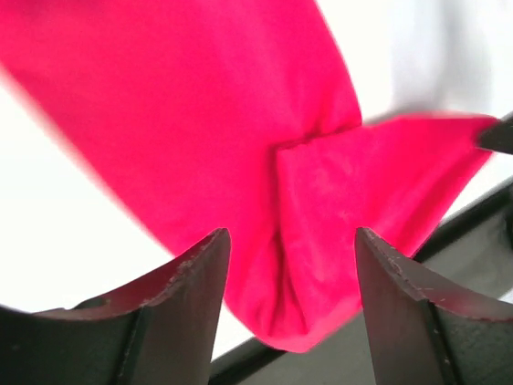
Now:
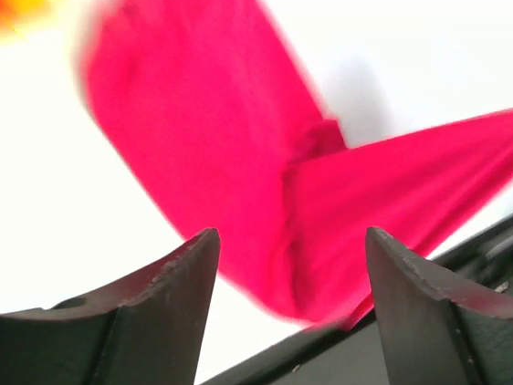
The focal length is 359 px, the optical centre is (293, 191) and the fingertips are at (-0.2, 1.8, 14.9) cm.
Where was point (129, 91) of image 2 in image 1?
[40, 17]
